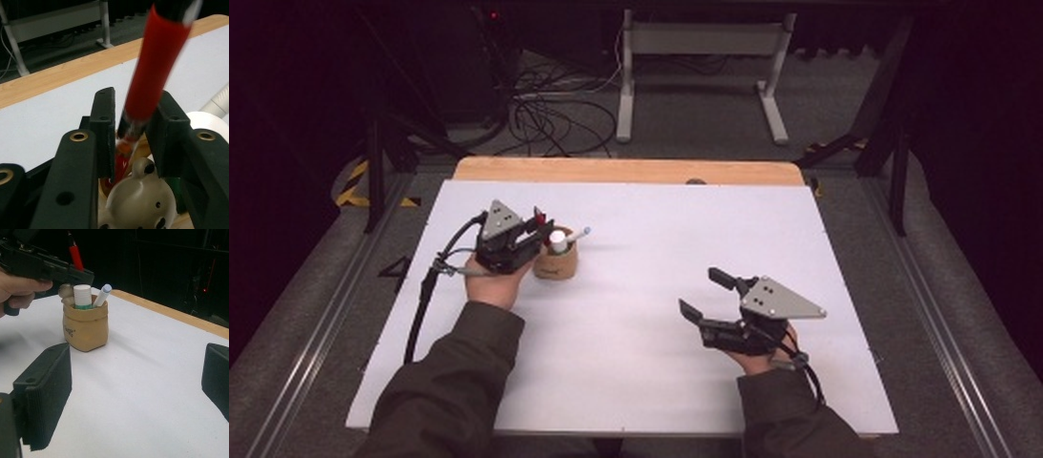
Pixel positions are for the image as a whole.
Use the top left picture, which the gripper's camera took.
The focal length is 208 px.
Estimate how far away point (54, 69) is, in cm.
38.5
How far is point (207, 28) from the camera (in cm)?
49.5
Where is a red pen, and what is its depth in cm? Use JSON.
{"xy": [153, 61], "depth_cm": 6.0}
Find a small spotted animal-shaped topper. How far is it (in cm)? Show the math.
Location: (138, 196)
Edge pixels: (110, 192), (173, 192)
Size in pixels = 173 - 110 = 63 px
Physical size ≈ 2.3 cm
Depth = focal length · physical size / size in pixels = 208 · 2.3 / 63 = 7.6 cm
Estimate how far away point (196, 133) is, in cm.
7.5
